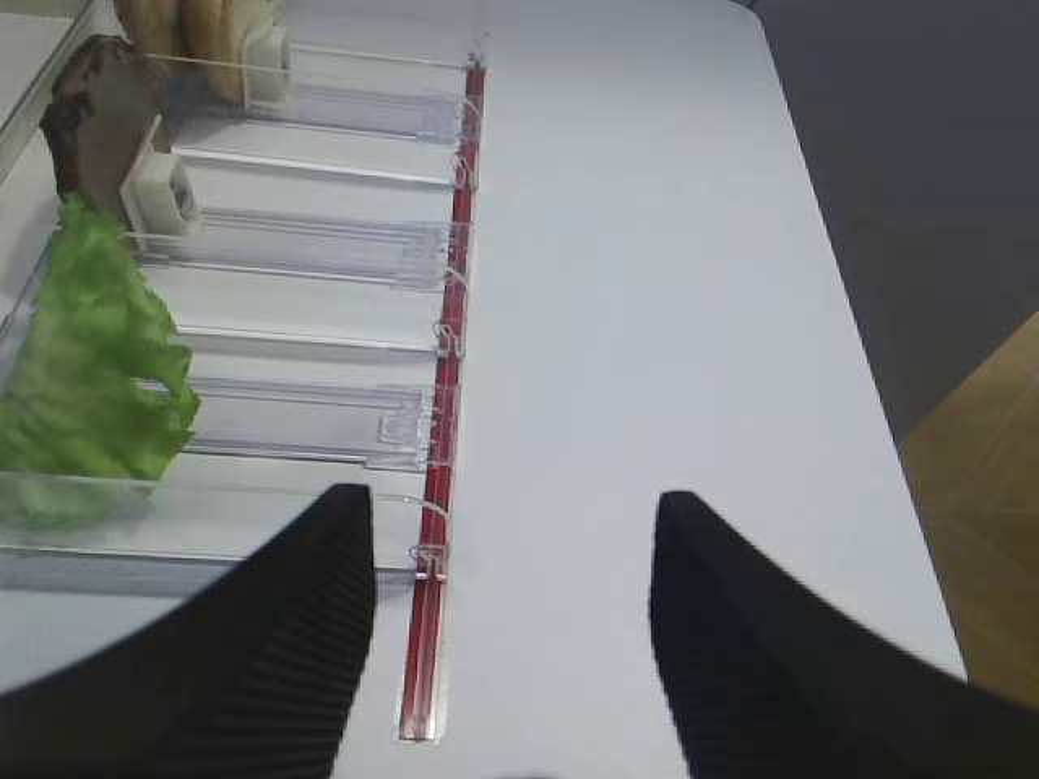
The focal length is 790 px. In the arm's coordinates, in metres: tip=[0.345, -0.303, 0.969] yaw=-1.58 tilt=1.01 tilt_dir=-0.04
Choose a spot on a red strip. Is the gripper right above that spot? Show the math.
Red strip: at (447, 487)
Where the gripper would land: (493, 752)
Error right in the image ≈ -0.021 m
Error up in the image ≈ 0.097 m
Image right, in the arm's axes = (cos(yaw), sin(yaw)) = (cos(-1.58), sin(-1.58)) = (-0.009, -1.000)
Image up, in the arm's axes = (-sin(yaw), cos(yaw)) = (1.000, -0.009)
Move = error right · image right + error up · image up = -0.021 · (-0.009, -1.000) + 0.097 · (1.000, -0.009) = (0.097, 0.020) m
Goal = tip + move = (0.345, -0.303) + (0.097, 0.020) = (0.442, -0.283) m
Distance to move = √(0.097² + 0.020²) = 0.099 m
Lined up (within 0.02 m)? 0.099 ≥ 0.02, so no
